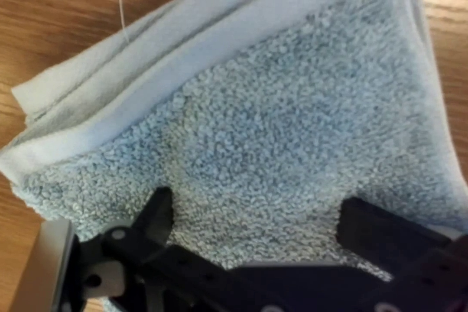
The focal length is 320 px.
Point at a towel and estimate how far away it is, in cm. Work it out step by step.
Location: (278, 118)
Opposite edges: (14, 138), (450, 138)
Size in the image = 450 - 14 = 436 px
Real size ≈ 18.3 cm
Depth = focal length · real size / size in the image = 320 · 18.3 / 436 = 13.4 cm
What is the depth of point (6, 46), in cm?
15.0
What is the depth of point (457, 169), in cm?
12.8
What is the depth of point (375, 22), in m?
0.115
